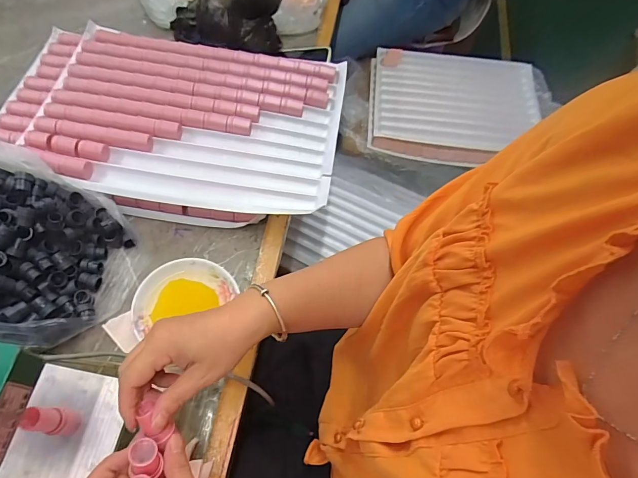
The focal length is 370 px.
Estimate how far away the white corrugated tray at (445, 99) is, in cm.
91.5
